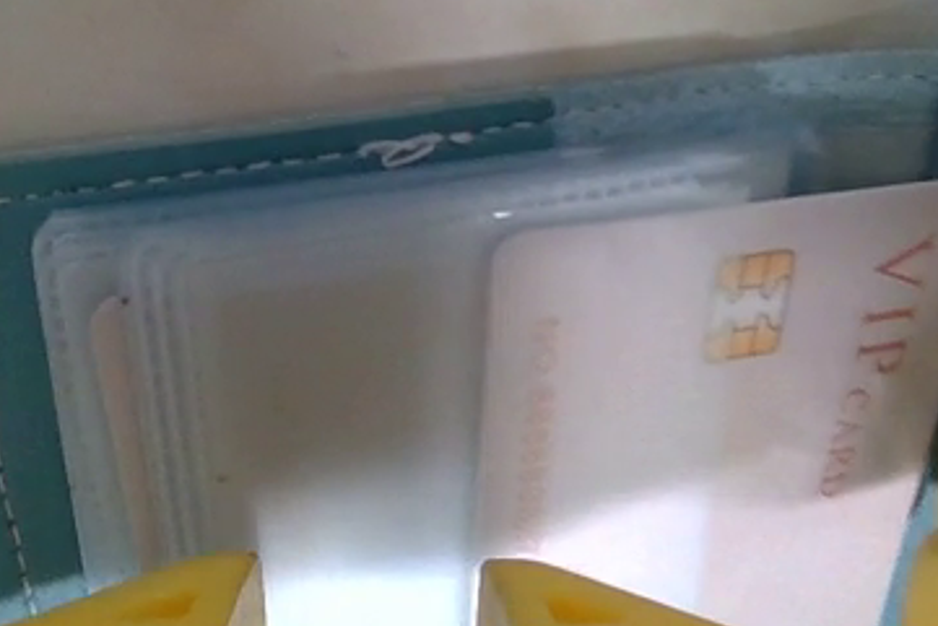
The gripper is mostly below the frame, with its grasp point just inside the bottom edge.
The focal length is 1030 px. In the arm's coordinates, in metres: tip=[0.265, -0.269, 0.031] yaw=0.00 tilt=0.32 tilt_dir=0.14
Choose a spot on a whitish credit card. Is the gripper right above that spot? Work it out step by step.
Whitish credit card: pixel (721, 354)
Going straight down, the gripper lands at: (352, 557)
Offset right in the image: about 0.038 m
Offset up in the image: about 0.018 m
Image right, in the arm's axes = (cos(yaw), sin(yaw)) = (cos(0.00), sin(0.00)) = (1.000, 0.000)
Image up, in the arm's axes = (-sin(yaw), cos(yaw)) = (0.000, 1.000)
Move = offset right * image right + offset up * image up = 0.038 * (1.000, 0.000) + 0.018 * (0.000, 1.000) = (0.038, 0.018) m
Goal = tip + move = (0.265, -0.269) + (0.038, 0.018) = (0.303, -0.251) m
Distance to move = sqrt(0.038^2 + 0.018^2) = 0.042 m
Lined up (within 0.02 m)? 0.042 >= 0.02, so no
